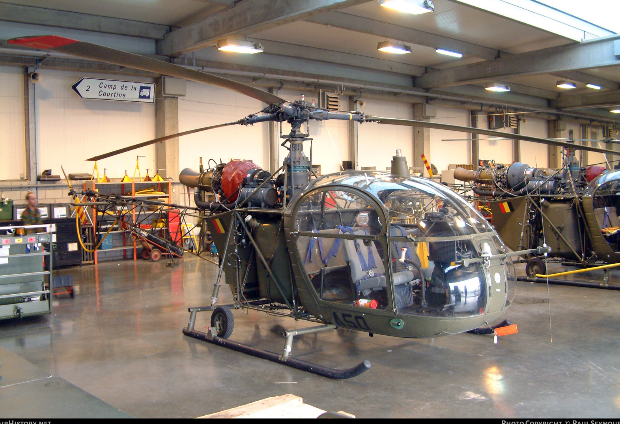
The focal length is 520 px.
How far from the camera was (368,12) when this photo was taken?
11.7 m

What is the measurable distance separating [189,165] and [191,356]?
29.4ft

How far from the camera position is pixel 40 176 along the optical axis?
11.1 meters

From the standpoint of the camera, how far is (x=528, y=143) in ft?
80.6

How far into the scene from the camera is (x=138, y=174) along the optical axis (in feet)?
42.1

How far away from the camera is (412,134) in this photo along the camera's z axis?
63.2 ft

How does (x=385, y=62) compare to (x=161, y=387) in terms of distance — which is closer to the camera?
(x=161, y=387)

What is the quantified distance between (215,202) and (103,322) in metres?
2.16

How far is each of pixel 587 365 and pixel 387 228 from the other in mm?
2402

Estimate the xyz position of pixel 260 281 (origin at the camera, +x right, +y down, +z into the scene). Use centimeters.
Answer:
(-55, 78, 580)

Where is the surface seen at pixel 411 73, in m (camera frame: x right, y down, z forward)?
(3.56, -4.83, 18.03)

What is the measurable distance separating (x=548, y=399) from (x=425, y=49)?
43.5 ft

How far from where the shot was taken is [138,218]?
12.7 m

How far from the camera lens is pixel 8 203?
992cm

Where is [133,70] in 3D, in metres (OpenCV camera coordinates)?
(-4.15, -3.33, 12.13)

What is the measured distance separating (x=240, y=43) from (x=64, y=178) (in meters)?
4.97

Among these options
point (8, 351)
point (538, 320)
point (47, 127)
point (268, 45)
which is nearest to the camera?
point (8, 351)

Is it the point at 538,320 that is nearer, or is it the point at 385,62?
the point at 538,320

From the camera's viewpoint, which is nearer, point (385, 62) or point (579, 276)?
point (579, 276)

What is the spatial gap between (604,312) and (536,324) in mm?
1334

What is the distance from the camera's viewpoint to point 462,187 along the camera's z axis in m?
11.2

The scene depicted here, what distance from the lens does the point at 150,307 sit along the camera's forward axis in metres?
7.42

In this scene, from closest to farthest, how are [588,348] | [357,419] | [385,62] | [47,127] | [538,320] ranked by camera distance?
1. [357,419]
2. [588,348]
3. [538,320]
4. [47,127]
5. [385,62]
